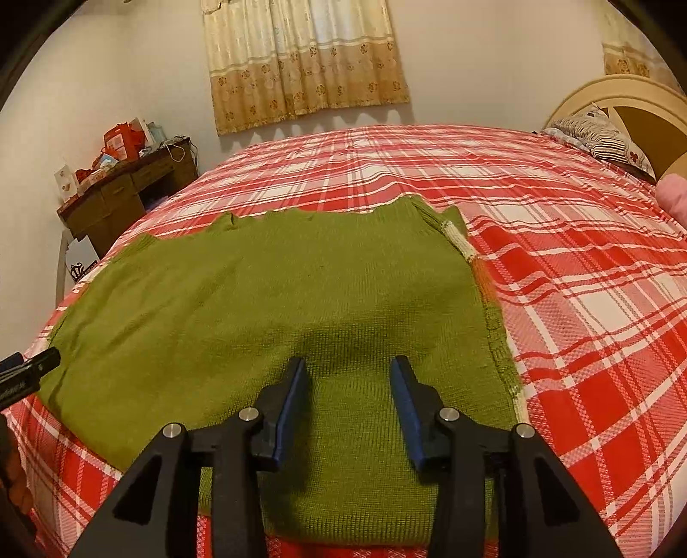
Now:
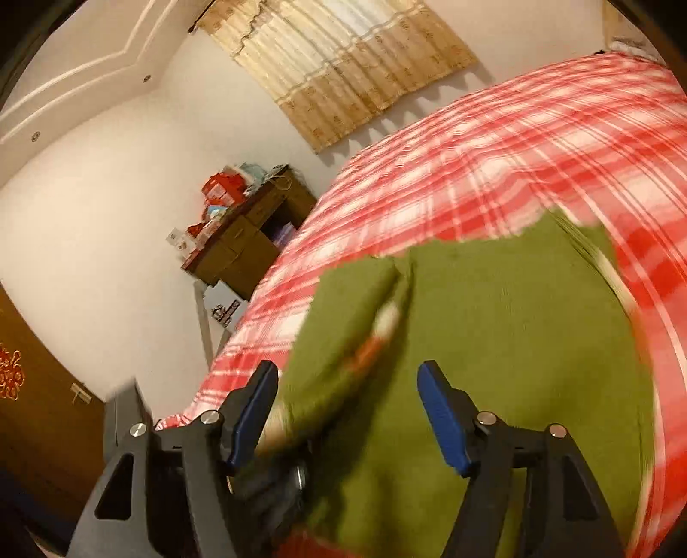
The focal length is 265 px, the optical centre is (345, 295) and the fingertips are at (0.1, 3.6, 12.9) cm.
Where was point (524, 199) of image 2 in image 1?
[390, 194]
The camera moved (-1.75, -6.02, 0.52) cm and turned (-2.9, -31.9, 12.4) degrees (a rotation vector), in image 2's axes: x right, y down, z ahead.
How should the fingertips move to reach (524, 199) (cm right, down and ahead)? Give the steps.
Match in image 1: (390, 194)
Lens distortion: too large to triangulate
Estimated depth ≈ 22.7 cm
Right of the camera ≈ 19.5 cm
Down from the camera ≈ -10.5 cm
From the fingertips = (right, down, depth) - fingertips = (19.5, -10.5, 22.7) - (0.1, 3.6, 12.9) = (19.4, -14.1, 9.8) cm
Between the fingers? no
